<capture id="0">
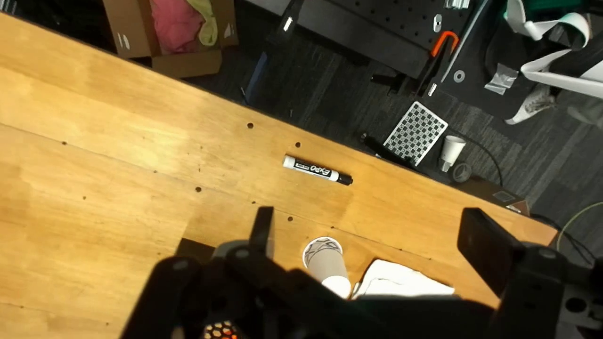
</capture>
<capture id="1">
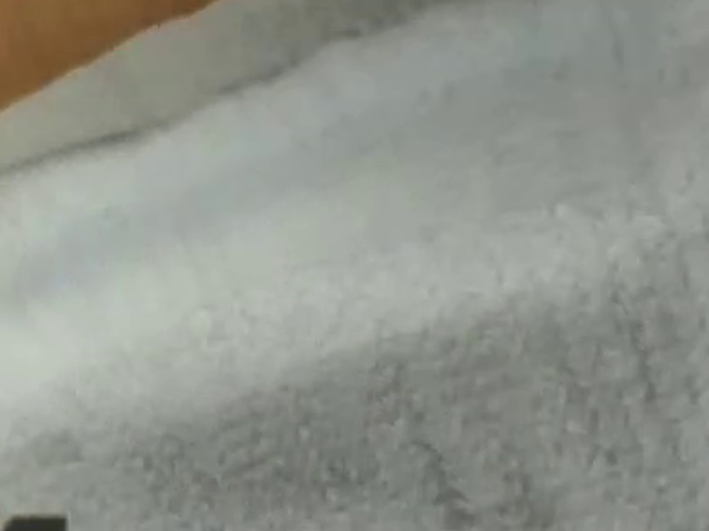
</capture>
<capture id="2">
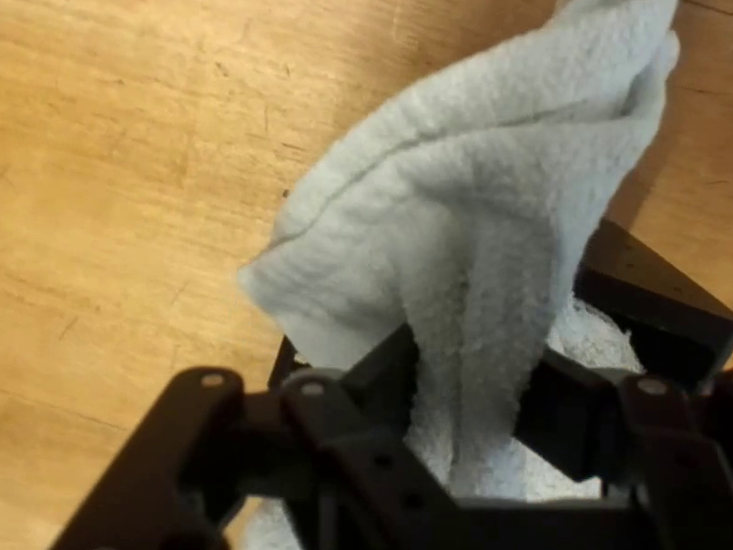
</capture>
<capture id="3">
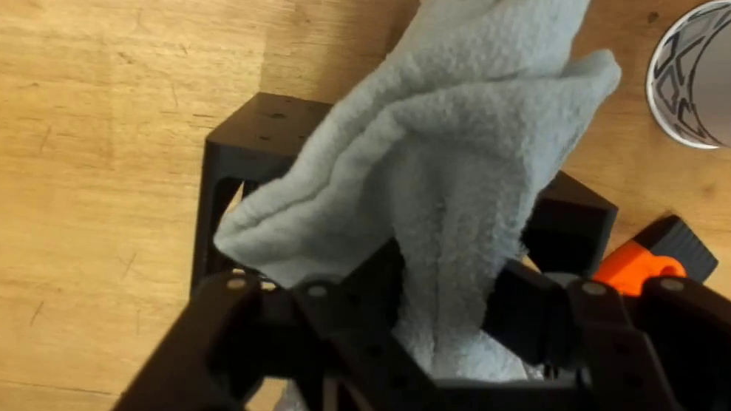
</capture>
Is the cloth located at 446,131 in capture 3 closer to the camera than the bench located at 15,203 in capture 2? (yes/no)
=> yes
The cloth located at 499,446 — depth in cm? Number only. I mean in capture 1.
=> 21.6
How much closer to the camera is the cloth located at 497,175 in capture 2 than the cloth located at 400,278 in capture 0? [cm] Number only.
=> 52.2
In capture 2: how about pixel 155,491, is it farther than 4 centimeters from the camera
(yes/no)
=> yes
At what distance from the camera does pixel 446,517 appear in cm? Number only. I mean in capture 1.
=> 21.9
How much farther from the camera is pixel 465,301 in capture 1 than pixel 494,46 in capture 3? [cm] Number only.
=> 7.8
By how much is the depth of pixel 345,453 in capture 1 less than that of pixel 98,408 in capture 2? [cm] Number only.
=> 17.0
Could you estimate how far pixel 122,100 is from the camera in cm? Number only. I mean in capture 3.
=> 28.9
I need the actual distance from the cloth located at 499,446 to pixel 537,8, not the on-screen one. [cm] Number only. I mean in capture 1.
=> 6.8
